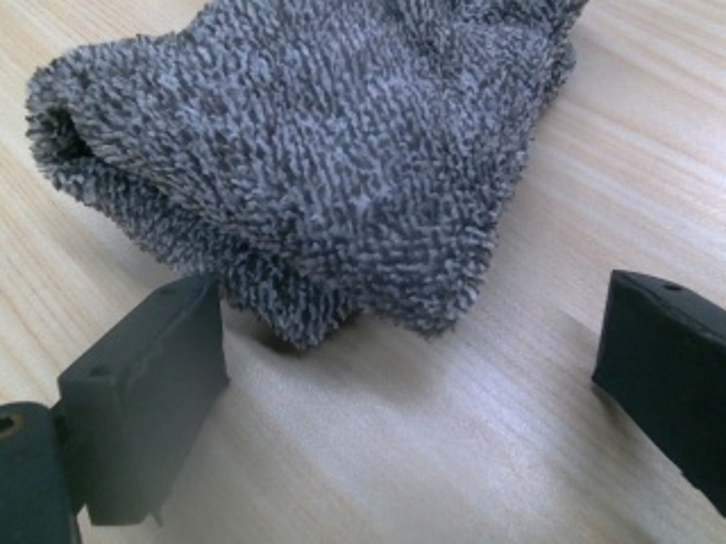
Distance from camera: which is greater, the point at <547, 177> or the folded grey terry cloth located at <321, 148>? the point at <547, 177>
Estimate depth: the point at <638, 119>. approx. 13.7 cm
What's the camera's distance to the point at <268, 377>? approx. 10.3 cm
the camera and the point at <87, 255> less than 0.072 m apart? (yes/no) no
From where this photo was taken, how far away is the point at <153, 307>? approx. 7.4 cm
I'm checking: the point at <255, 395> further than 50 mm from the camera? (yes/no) yes
